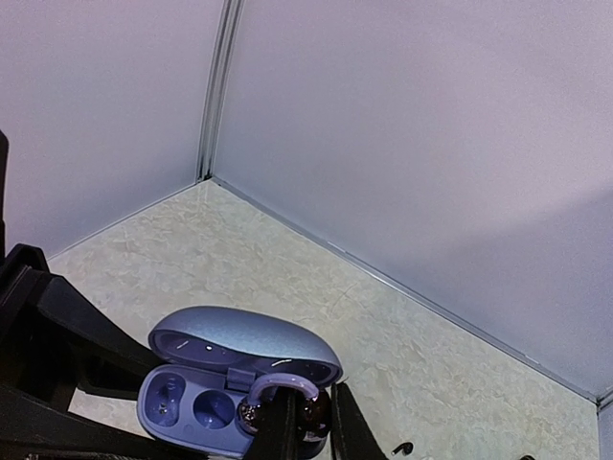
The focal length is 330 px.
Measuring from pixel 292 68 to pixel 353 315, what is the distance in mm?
479

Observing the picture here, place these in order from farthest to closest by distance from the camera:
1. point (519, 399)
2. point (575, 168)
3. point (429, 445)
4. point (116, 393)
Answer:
point (519, 399) > point (575, 168) > point (429, 445) > point (116, 393)

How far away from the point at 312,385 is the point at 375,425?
403 mm

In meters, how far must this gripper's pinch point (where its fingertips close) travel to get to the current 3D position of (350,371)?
0.410

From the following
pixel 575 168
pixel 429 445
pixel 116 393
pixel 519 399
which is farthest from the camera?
pixel 519 399

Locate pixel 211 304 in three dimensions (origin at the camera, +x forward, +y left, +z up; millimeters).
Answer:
(496, 154, -120)

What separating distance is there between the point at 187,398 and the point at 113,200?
62.9 centimetres

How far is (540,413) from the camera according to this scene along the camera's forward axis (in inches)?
17.67

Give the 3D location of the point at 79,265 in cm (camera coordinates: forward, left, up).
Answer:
(46.4, 39.2, -6.4)

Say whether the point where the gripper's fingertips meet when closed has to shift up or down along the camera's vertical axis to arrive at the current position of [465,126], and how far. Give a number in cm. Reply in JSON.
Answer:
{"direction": "up", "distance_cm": 22.3}

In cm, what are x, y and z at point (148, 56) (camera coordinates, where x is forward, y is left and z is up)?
(49.2, 29.0, 31.5)

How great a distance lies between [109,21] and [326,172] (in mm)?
493

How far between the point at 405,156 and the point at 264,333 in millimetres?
525

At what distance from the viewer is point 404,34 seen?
0.463m

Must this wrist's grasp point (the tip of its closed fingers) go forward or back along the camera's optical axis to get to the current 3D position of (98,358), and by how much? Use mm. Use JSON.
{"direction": "forward", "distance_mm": 25}

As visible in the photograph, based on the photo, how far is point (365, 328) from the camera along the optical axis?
0.540 metres

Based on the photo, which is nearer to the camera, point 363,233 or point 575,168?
point 575,168

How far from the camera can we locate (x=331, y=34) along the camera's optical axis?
1.708ft

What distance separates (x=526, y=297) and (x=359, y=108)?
49.0 centimetres

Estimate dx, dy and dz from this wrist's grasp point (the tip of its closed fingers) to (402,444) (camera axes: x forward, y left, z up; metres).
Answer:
(0.282, -0.131, -0.248)

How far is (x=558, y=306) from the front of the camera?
1.659 ft

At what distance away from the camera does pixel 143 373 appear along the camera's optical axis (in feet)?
0.335

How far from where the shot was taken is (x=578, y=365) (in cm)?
52.1

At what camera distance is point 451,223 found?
0.564 metres

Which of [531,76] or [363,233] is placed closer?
[531,76]

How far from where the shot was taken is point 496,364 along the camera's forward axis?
20.93 inches

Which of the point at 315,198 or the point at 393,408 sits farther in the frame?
the point at 315,198
